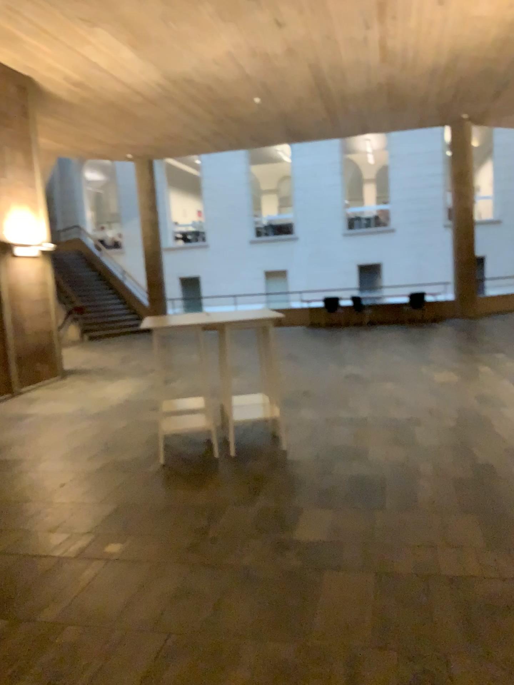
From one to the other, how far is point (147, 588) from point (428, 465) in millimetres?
2333

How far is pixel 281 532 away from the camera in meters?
3.42

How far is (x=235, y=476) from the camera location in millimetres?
4371

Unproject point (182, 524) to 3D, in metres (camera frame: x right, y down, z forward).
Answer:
(-0.48, 1.15, 3.62)

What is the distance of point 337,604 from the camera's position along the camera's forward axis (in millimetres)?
2660

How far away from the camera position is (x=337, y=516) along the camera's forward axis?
141 inches

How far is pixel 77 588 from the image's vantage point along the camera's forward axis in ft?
9.73

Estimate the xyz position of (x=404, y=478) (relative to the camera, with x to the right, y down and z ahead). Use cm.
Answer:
(104, 99, 410)

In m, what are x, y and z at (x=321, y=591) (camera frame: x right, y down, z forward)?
(0.30, 1.21, 2.77)

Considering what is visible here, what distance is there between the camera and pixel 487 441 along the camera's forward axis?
15.5 feet

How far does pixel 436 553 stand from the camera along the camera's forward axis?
3053mm

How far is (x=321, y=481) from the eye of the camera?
4160mm

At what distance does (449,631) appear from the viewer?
2.43m

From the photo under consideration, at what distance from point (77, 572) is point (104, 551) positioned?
24 centimetres

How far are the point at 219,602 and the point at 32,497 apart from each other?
2104 millimetres
